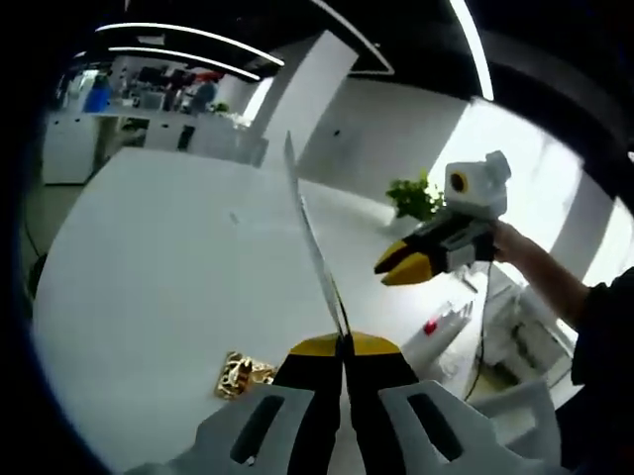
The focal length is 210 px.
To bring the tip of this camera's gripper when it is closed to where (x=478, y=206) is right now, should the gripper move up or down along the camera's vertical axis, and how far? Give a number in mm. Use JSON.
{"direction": "up", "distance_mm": 90}

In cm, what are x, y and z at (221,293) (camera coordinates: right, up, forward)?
(-16.8, -7.3, 26.9)

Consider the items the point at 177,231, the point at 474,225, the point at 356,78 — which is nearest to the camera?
the point at 474,225

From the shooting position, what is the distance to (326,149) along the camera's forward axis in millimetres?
2980

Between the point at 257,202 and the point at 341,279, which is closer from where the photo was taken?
the point at 341,279

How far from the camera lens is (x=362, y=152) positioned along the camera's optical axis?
8.837 feet

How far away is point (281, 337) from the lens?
0.26 meters

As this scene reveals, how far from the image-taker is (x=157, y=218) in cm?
30.7

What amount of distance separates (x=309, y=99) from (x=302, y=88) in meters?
0.19

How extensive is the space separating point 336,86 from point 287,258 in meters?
2.75

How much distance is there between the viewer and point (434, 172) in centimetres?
219.4

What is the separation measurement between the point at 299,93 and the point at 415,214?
2.13 m

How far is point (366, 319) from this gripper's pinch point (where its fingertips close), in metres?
0.27

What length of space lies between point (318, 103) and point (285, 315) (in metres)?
2.76

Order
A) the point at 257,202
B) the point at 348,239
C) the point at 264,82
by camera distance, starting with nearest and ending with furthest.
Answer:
the point at 257,202 < the point at 348,239 < the point at 264,82

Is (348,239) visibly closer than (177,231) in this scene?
No

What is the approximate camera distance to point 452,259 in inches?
7.32

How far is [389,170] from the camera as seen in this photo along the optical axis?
2510 millimetres

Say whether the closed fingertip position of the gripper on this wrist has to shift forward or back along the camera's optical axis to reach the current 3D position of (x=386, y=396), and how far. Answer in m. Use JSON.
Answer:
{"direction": "back", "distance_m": 0.071}

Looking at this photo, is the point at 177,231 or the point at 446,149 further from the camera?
the point at 446,149

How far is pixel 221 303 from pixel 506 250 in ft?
1.28

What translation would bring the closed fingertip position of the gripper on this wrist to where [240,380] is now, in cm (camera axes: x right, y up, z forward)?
(-10.3, -9.9, 5.2)

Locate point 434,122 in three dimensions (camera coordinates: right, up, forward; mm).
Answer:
(1217, 1513, 2091)

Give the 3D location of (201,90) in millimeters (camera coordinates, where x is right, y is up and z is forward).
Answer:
(-2161, 2455, 2150)

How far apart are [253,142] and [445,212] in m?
1.10

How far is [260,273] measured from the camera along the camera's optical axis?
0.35m

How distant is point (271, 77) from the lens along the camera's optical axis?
3468mm
